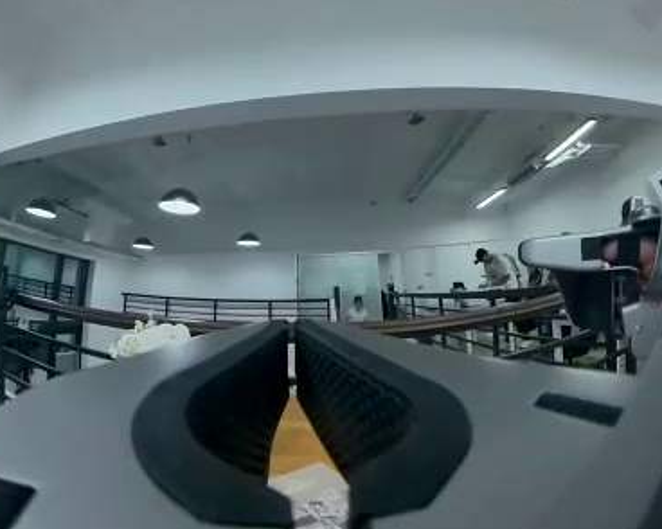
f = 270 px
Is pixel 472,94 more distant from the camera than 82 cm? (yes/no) Yes.
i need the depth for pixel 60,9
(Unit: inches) About 42.1 in.
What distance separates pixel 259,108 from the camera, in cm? About 130.0 cm.
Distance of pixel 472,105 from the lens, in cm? About 140.1 cm.
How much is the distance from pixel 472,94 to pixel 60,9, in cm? About 374.9 cm.
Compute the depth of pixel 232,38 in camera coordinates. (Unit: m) About 1.296 m.
